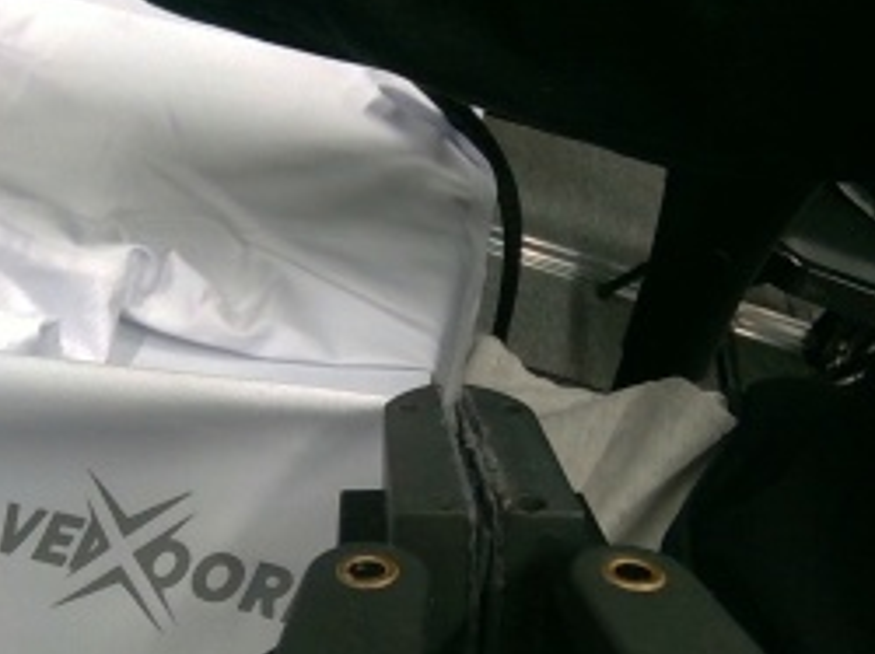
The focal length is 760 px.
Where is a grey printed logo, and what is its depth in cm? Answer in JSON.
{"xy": [120, 550], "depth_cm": 17.9}
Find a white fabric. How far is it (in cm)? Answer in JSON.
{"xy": [15, 169], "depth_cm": 27.7}
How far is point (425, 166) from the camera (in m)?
0.338
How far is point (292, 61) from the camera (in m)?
0.370
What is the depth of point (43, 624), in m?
0.171
